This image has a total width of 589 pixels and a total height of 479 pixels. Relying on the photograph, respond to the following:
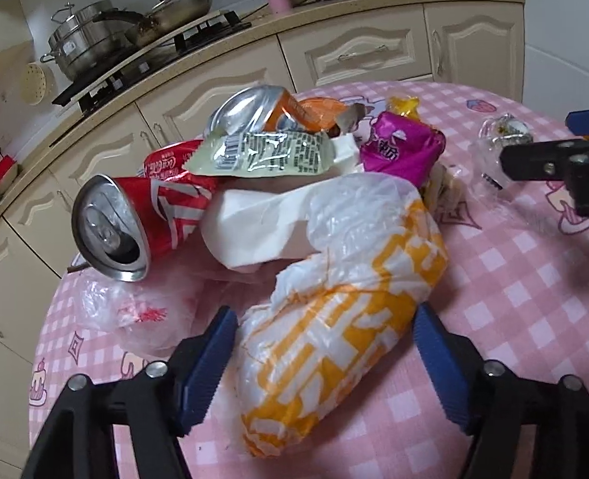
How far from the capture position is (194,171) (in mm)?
150

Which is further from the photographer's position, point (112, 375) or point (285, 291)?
point (112, 375)

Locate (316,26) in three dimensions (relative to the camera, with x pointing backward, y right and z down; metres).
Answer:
(-0.589, 0.041, -0.519)

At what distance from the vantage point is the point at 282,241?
0.132 m

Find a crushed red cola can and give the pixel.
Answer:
[127,227]

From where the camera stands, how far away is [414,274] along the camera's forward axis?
4.00 inches

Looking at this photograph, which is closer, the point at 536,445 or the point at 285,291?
the point at 536,445

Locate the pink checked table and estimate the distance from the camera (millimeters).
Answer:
[537, 295], 107 millimeters

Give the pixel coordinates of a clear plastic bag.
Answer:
(138, 310)

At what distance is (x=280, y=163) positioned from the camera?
5.59 inches

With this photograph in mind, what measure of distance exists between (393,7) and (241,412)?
84.5cm

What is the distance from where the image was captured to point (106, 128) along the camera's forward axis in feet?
2.206

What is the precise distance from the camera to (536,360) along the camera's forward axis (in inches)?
3.52

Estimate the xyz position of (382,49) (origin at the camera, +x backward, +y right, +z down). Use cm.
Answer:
(-64.5, 22.1, -50.2)

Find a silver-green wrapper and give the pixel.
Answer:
(272, 150)

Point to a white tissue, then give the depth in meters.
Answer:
(263, 224), 0.135 meters

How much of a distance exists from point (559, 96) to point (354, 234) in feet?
3.398

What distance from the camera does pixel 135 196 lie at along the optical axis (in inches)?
4.41

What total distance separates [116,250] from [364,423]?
5.31 inches

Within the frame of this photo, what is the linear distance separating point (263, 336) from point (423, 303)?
6.2 centimetres

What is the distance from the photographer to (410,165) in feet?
0.392

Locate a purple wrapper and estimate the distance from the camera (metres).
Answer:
(397, 146), 0.126 metres
